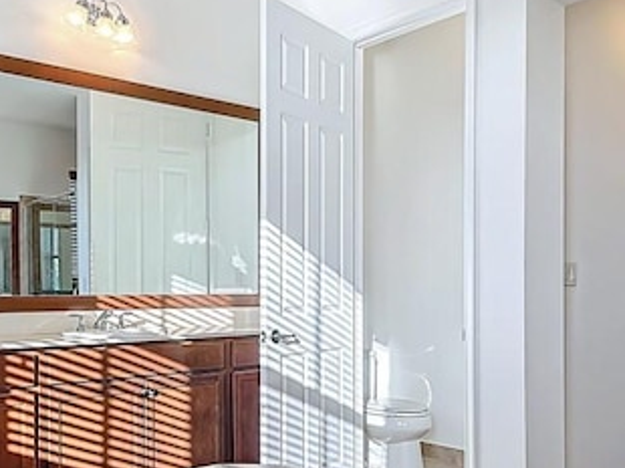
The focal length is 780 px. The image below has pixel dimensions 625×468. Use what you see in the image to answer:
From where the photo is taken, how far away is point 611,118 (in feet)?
12.1

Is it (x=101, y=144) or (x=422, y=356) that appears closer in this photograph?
(x=101, y=144)

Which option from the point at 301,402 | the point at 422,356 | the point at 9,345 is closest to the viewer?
the point at 9,345

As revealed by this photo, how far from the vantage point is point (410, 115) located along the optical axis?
460 centimetres

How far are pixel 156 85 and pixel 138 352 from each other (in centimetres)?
137

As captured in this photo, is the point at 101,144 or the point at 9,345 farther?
the point at 101,144

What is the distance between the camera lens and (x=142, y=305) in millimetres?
3671

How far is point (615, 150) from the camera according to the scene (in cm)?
370

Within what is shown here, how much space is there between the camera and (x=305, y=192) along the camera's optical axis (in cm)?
347

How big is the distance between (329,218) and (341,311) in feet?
1.44

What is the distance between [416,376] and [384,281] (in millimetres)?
602

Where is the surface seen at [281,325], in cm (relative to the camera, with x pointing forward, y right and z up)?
(328, -13, -39)

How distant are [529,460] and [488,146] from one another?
4.02ft

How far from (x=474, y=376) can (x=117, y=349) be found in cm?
143

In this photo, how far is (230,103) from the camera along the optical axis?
4128mm

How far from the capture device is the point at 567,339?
10.8ft

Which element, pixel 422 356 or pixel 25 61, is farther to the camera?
pixel 422 356

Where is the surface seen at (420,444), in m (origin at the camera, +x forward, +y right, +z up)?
(4.35, 0.61, -1.20)

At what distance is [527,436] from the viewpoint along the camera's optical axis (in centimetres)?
292

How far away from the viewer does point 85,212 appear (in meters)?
3.52

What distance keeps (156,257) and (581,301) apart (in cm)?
197

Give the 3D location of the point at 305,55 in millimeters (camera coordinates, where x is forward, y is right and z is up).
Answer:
(3499, -33, 780)

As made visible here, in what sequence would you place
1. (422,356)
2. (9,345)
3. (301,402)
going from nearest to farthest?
(9,345) < (301,402) < (422,356)
